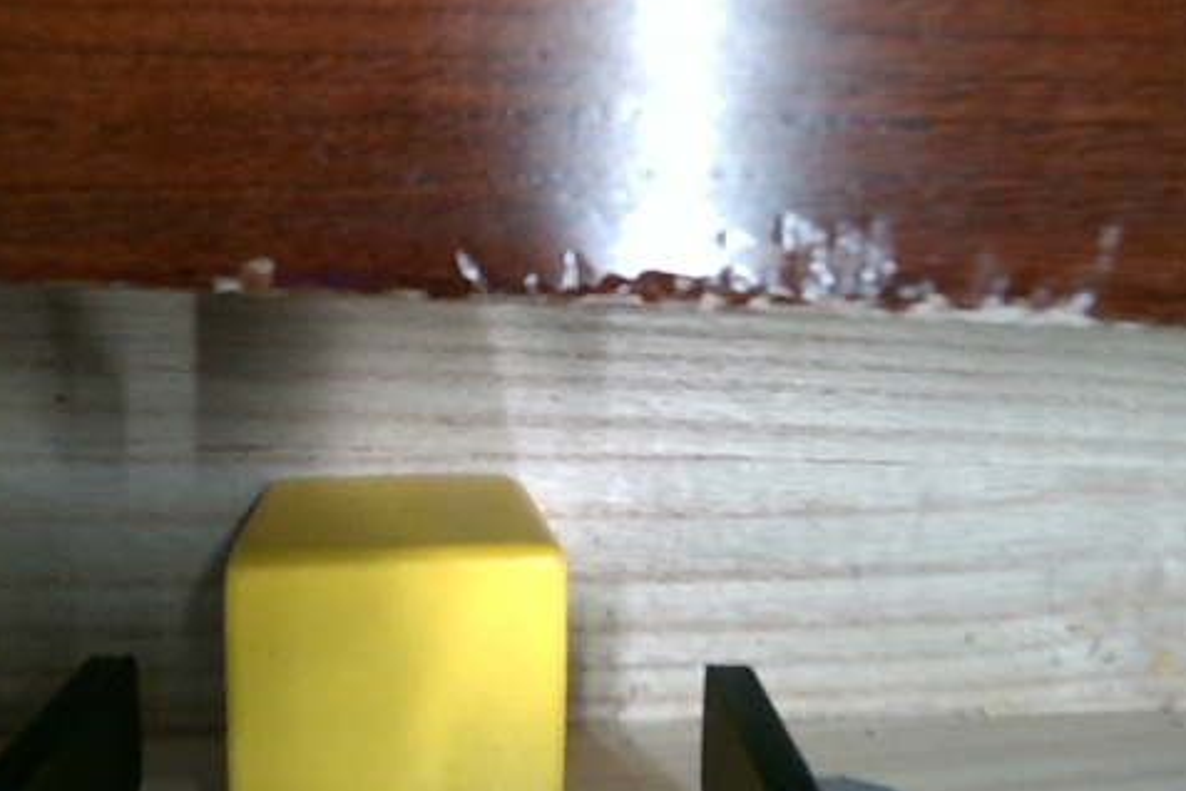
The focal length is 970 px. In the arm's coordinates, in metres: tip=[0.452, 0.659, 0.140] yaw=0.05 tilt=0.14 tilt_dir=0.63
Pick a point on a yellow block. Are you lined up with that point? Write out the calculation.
Yellow block: at (396, 670)
Spot straight below the gripper: (430, 687)
Gap right in the picture ≈ -0.005 m
Gap up in the picture ≈ 0.012 m
Picture right, in the arm's axes = (cos(yaw), sin(yaw)) = (cos(0.05), sin(0.05)) = (0.999, 0.050)
Picture up, in the arm's axes = (-sin(yaw), cos(yaw)) = (-0.050, 0.999)
Move = gap right × picture right + gap up × picture up = -0.005 × (0.999, 0.050) + 0.012 × (-0.050, 0.999) = (-0.006, 0.012) m
New position = tip + move = (0.452, 0.659) + (-0.006, 0.012) = (0.446, 0.671) m
Distance to move = √((-0.006)² + 0.012²) = 0.013 m
Lined up (within 0.02 m)? 0.013 < 0.02, so yes
